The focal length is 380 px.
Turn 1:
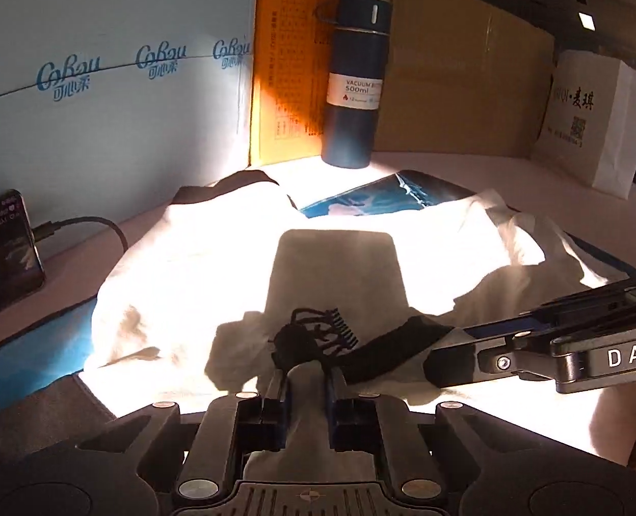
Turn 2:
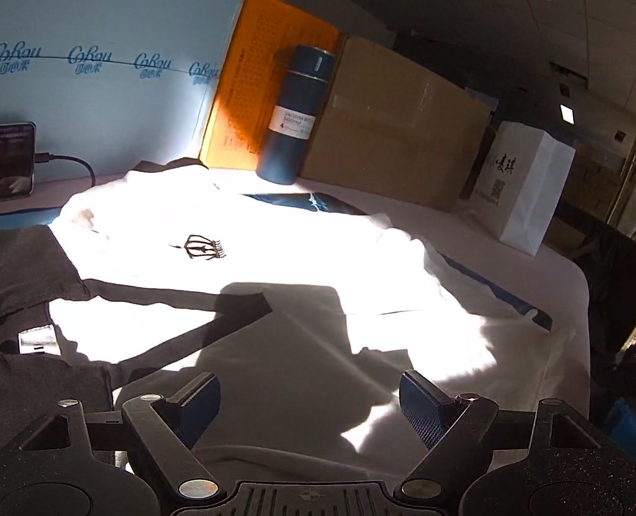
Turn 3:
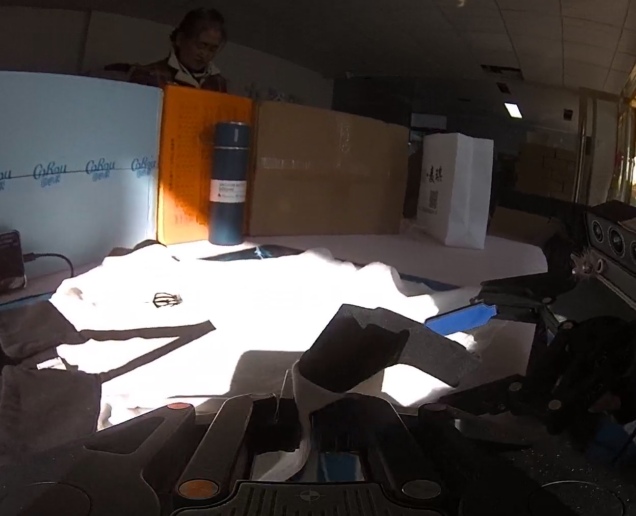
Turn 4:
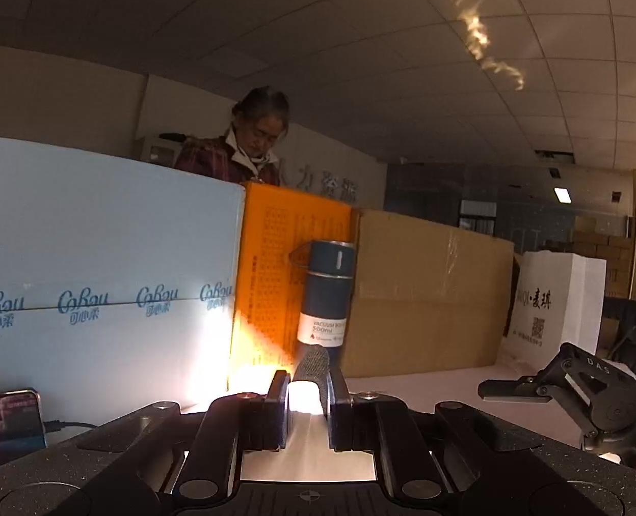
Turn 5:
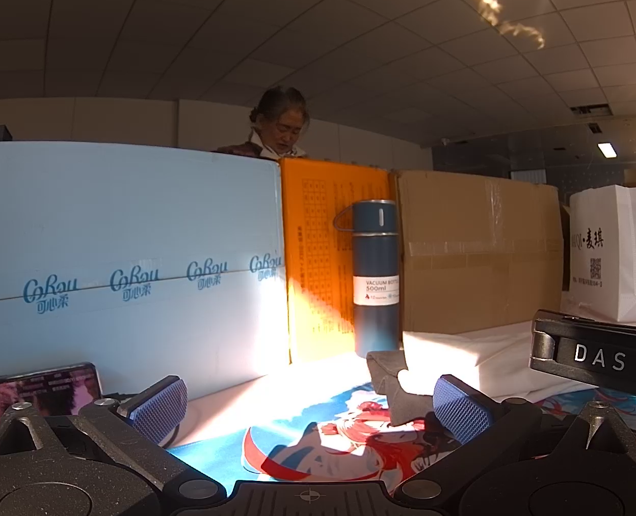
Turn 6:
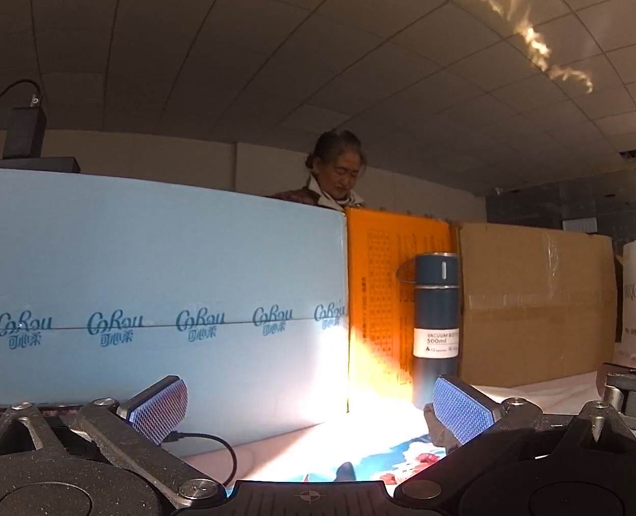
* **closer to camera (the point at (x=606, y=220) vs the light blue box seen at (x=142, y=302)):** The light blue box seen at (x=142, y=302)
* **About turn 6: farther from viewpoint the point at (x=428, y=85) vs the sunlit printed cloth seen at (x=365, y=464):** The point at (x=428, y=85)
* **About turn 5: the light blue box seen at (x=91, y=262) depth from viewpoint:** 30 cm
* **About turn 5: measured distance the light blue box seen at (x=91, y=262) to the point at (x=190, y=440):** 18 cm
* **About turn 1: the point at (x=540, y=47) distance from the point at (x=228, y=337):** 77 cm
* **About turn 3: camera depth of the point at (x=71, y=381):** 19 cm
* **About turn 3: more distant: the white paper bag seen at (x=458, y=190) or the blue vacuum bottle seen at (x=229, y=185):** The white paper bag
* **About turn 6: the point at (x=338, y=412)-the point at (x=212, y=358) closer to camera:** The point at (x=212, y=358)
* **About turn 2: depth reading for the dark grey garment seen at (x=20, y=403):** 10 cm
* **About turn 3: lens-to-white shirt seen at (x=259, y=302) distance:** 37 cm
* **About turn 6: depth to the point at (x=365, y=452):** 35 cm
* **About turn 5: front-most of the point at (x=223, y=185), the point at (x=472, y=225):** The point at (x=223, y=185)
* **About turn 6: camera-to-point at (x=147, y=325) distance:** 31 cm
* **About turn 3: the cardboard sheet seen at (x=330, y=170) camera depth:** 80 cm
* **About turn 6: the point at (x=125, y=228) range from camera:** 31 cm
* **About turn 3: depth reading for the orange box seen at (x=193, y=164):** 63 cm
